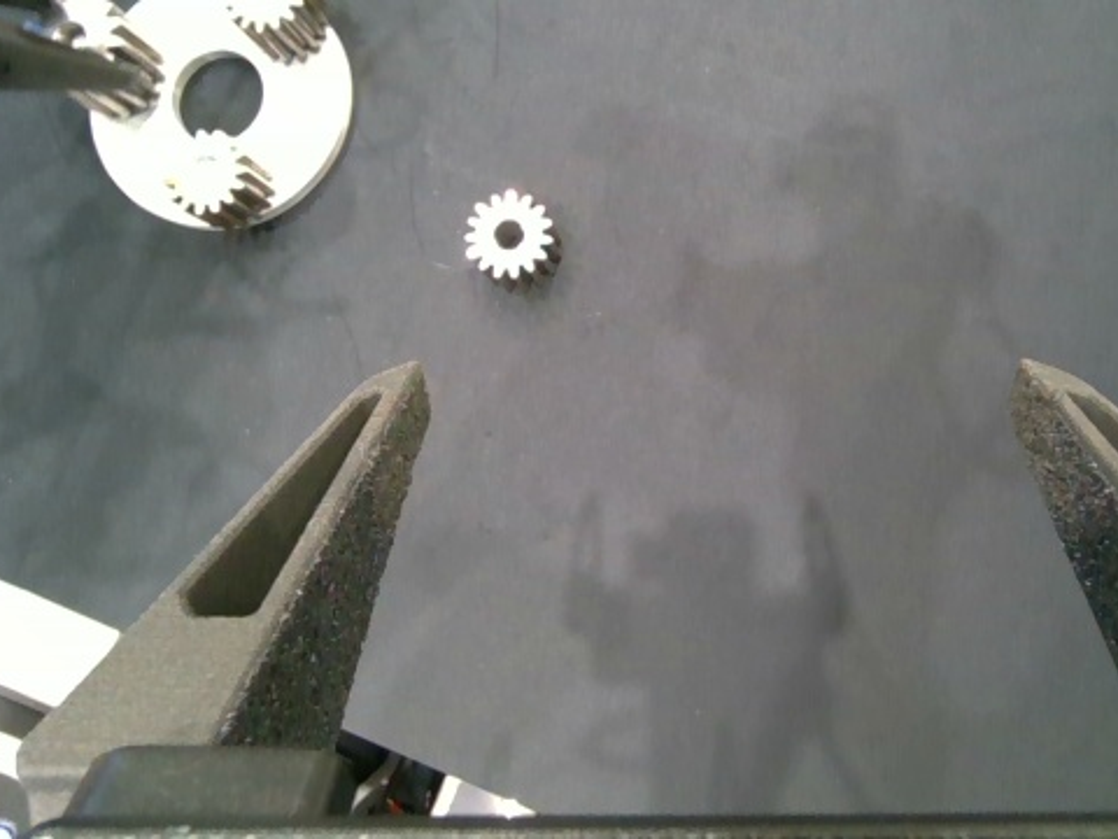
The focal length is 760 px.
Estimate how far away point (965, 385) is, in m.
0.364
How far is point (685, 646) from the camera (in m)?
0.361
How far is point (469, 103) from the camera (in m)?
0.391
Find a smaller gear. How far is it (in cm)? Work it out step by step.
Position in the image: (222, 189)
Opposite edges: (190, 213), (246, 157)
Size in the image = √((246 - 190)² + (213 - 157)²) = 79 px
Real size ≈ 3.9 cm
Depth = focal length × real size / size in the image = 760 × 3.9 / 79 = 37.5 cm
